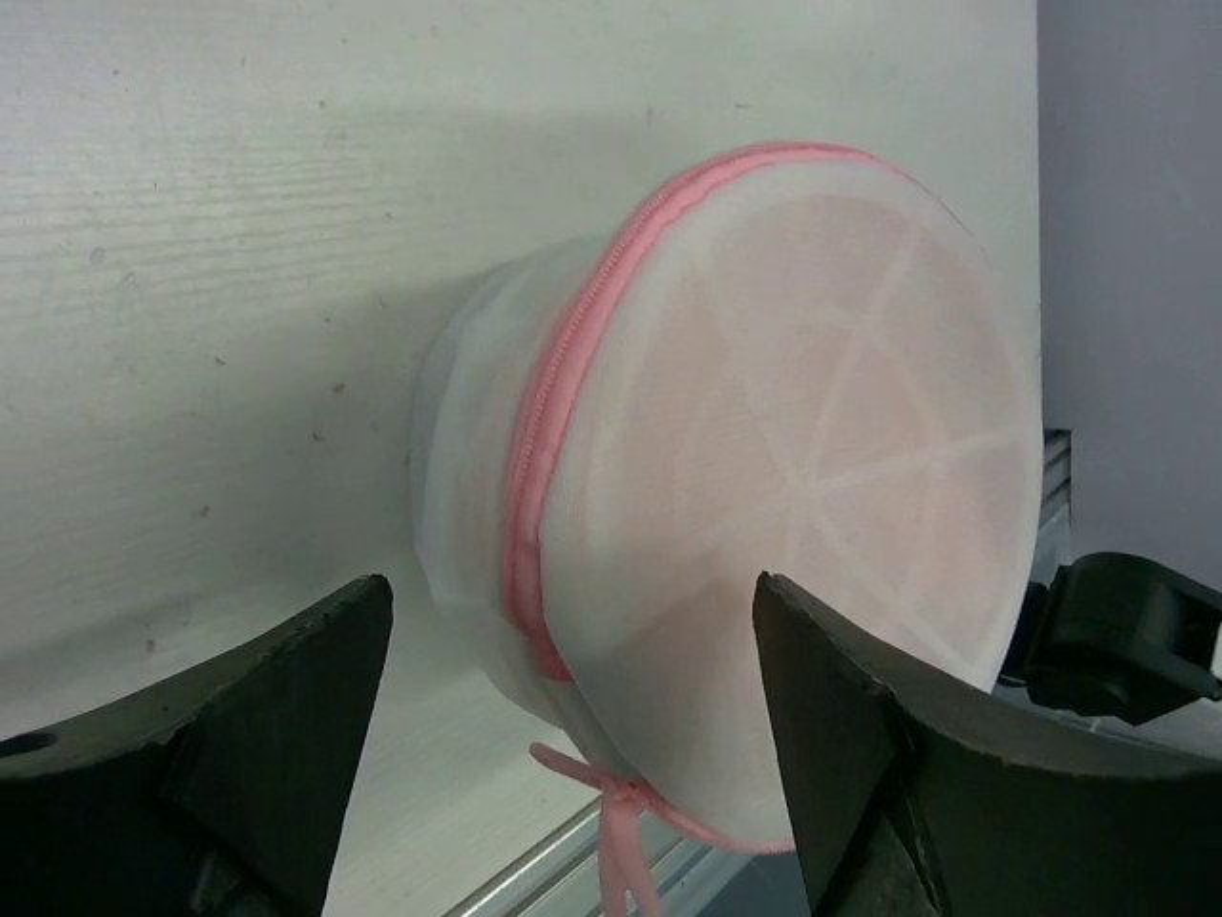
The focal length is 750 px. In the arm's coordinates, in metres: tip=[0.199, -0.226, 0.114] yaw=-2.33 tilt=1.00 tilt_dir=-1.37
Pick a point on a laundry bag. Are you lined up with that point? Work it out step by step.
Laundry bag: at (778, 377)
Spot straight below the gripper: (582, 587)
Offset right in the image ≈ 0.044 m
Offset up in the image ≈ 0.042 m
Image right, in the arm's axes = (cos(yaw), sin(yaw)) = (cos(-2.33), sin(-2.33)) = (-0.688, -0.725)
Image up, in the arm's axes = (-sin(yaw), cos(yaw)) = (0.725, -0.688)
Move = offset right × image right + offset up × image up = 0.044 × (-0.688, -0.725) + 0.042 × (0.725, -0.688) = (0.000, -0.061) m
New position = tip + move = (0.199, -0.226) + (0.000, -0.061) = (0.199, -0.287) m
Distance to move = √(0.000² + (-0.061)²) = 0.061 m
Lined up (within 0.02 m)? 0.061 ≥ 0.02, so no
